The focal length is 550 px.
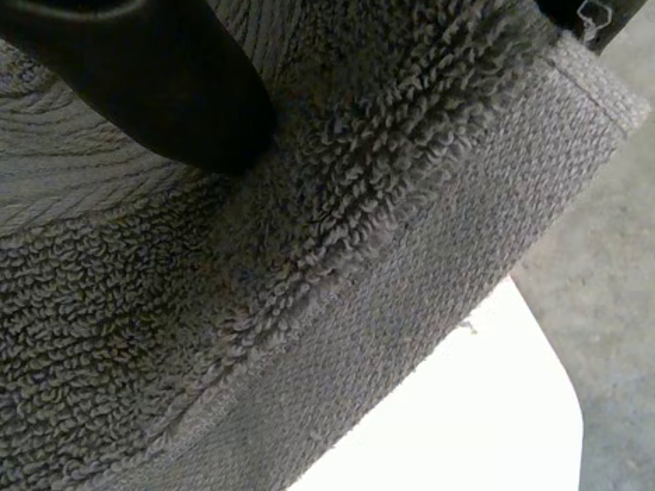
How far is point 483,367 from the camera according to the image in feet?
1.33

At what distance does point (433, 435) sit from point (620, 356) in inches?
13.52

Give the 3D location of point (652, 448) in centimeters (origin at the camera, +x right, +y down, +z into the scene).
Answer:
(33.2, 20.7, 56.8)

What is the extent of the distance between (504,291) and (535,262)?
2.29 inches

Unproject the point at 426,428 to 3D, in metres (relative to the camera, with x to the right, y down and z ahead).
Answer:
(0.054, 0.100, 0.303)

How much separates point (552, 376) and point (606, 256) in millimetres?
128

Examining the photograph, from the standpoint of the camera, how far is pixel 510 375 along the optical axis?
0.44 metres

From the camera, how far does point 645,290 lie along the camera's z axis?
53.0 cm

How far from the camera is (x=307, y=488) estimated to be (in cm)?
21.6

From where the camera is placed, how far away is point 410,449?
0.929ft

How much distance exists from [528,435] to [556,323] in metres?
0.19

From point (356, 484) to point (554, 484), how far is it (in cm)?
25.9

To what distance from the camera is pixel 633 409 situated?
56.5 centimetres

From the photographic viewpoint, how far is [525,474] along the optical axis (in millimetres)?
385

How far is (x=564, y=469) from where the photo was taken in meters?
0.46

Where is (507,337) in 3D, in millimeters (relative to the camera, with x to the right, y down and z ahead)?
(155, 80, 479)

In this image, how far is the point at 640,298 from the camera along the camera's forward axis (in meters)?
0.53
